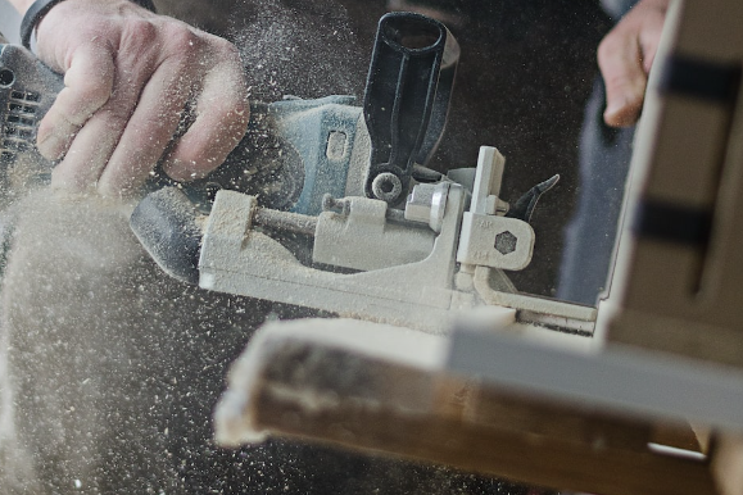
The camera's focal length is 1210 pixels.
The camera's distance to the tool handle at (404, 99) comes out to 59.0 cm.
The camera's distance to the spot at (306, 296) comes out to 55.0 cm.
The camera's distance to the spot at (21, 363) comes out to 63.0 cm.
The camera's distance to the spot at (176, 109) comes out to 60.4 cm.
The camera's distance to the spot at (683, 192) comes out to 38.6 cm.
